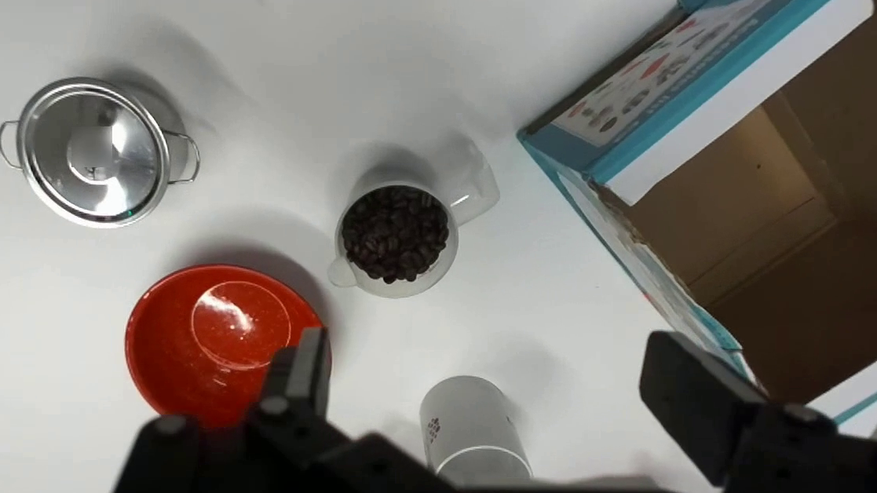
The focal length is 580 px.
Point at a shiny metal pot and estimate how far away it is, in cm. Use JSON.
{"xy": [100, 151], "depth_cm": 37.7}
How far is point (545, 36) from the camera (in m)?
0.420
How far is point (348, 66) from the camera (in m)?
0.425
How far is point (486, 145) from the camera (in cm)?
45.3
